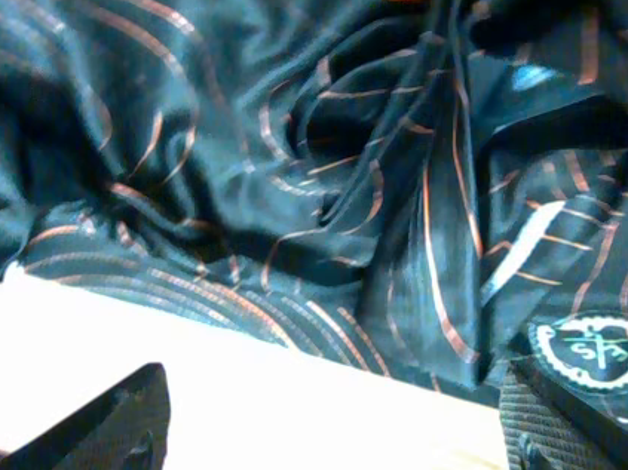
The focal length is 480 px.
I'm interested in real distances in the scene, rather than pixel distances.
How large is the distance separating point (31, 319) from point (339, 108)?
0.184m

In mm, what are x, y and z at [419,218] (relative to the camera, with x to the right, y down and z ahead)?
(31, -5, 142)

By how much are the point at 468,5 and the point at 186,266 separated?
4.98 inches

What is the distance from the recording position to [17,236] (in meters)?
0.189

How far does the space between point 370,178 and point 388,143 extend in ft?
0.043

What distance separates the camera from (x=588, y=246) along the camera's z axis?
0.139 metres

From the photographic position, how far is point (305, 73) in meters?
0.130

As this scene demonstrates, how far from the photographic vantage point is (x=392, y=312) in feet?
0.537

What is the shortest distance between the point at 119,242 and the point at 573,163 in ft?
0.485

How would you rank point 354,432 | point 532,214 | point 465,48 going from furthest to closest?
point 354,432 → point 532,214 → point 465,48

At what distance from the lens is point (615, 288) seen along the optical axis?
0.147m

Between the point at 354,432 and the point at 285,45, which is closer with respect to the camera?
the point at 285,45

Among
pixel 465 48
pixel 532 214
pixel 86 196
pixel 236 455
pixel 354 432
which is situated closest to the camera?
pixel 465 48

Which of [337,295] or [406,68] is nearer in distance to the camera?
[406,68]

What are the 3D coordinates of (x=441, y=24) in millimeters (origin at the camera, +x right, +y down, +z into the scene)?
(31, -51, 115)

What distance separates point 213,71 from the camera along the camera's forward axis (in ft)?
0.449

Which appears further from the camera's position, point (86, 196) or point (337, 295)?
point (337, 295)

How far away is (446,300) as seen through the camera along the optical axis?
0.488 ft

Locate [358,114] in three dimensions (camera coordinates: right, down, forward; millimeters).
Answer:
(12, -33, 133)

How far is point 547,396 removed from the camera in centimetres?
7.6

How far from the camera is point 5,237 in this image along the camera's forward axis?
0.190 metres

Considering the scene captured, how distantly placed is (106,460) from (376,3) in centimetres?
11.0

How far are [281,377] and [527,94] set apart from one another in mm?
164
